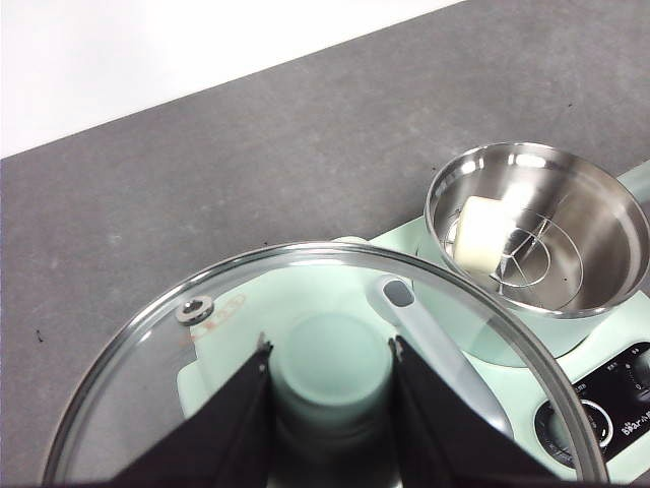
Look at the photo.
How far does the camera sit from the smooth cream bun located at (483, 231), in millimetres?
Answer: 362
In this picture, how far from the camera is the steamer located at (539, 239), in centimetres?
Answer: 40.6
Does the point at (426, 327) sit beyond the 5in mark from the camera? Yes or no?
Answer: yes
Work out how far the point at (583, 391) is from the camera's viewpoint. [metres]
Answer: 0.346
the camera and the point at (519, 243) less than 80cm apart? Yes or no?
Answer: yes
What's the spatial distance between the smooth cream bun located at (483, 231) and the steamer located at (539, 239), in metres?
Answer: 0.077
